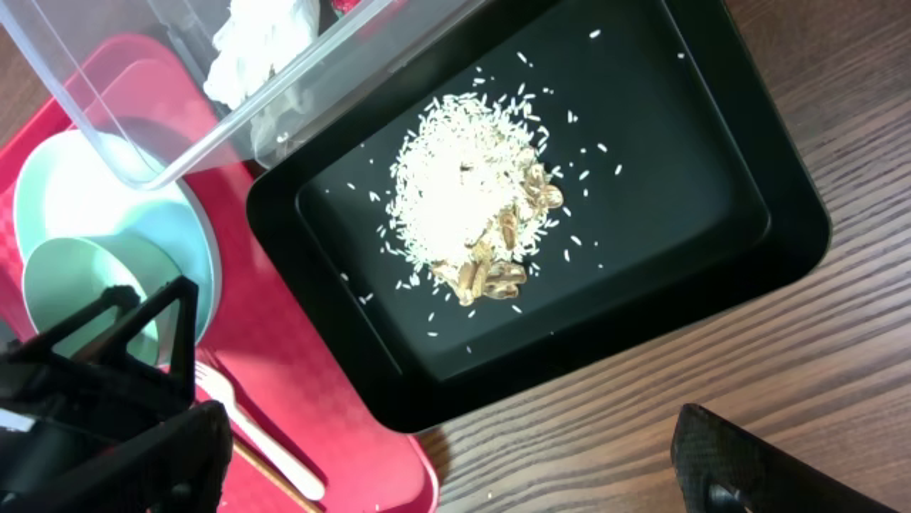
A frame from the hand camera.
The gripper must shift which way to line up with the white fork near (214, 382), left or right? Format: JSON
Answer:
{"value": "left"}
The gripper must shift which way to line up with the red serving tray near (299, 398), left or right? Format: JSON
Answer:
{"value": "left"}
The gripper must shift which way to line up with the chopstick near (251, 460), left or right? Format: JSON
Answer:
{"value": "left"}
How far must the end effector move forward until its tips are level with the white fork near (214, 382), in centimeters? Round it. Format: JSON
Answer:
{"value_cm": 22}
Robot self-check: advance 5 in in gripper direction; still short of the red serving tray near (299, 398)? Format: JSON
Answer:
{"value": true}
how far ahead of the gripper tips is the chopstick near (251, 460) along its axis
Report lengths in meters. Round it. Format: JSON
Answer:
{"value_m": 0.21}
